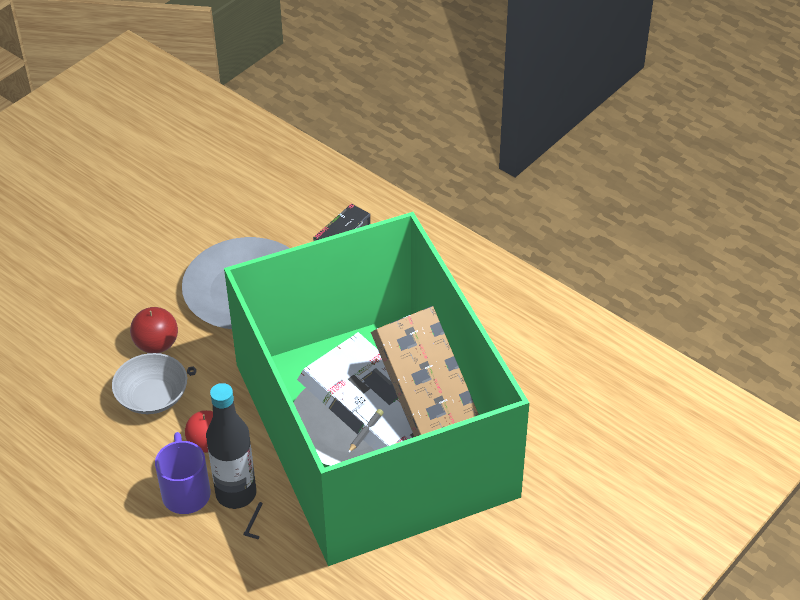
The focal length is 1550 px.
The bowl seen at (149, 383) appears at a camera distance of 7.9 feet.
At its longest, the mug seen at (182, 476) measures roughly 0.4 feet.
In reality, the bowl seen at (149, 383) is 0.4 feet wide.
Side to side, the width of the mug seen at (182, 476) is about 0.2 feet.
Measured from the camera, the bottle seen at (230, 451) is 7.0 feet away.
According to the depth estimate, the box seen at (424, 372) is 7.2 feet from the camera.
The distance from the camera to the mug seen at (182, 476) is 7.5 feet.
